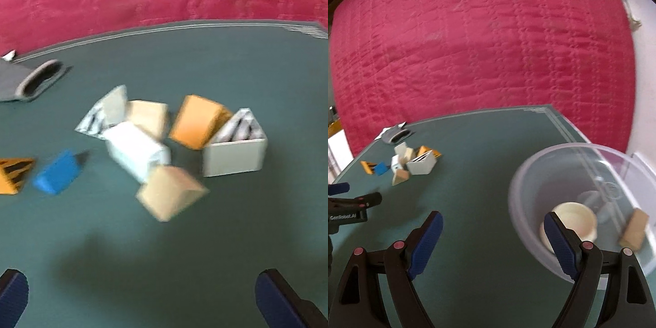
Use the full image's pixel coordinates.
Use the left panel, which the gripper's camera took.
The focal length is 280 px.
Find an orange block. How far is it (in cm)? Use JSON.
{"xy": [198, 121], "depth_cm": 21.7}
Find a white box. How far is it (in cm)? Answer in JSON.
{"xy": [235, 151], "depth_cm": 18.1}
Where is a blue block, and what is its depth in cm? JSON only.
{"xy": [56, 176], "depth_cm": 20.0}
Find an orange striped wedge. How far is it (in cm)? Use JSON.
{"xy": [1, 175], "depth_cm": 19.4}
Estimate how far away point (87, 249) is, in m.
0.17
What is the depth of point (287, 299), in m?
0.08
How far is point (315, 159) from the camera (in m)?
0.20
